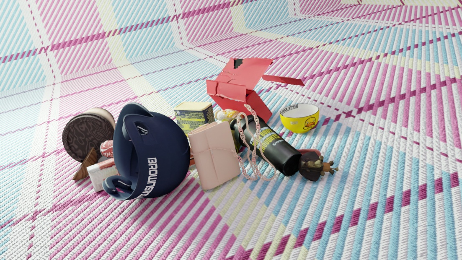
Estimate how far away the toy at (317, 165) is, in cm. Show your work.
Edge pixels: (298, 168), (338, 168)
Physical size: about 9.6 cm
Size in pixels = 338 - 298 = 40 px
Focal length: about 380 px
Distance from the camera = focal length * physical size / size in pixels = 380 * 9.6 / 40 = 91.2 cm
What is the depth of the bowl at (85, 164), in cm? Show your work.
Edge pixels: (96, 150), (75, 181)
Physical size: about 11.4 cm
Size in pixels = sqrt((96 - 75)^2 + (181 - 150)^2) = 37 px
Distance from the camera = focal length * physical size / size in pixels = 380 * 11.4 / 37 = 117.1 cm
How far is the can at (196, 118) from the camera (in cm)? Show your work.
Edge pixels: (175, 118), (214, 118)
Physical size: about 13.4 cm
Size in pixels = 214 - 175 = 39 px
Distance from the camera = focal length * physical size / size in pixels = 380 * 13.4 / 39 = 130.6 cm
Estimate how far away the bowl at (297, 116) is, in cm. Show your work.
Edge pixels: (280, 117), (319, 117)
Physical size: about 12.1 cm
Size in pixels = 319 - 280 = 39 px
Distance from the camera = focal length * physical size / size in pixels = 380 * 12.1 / 39 = 117.9 cm
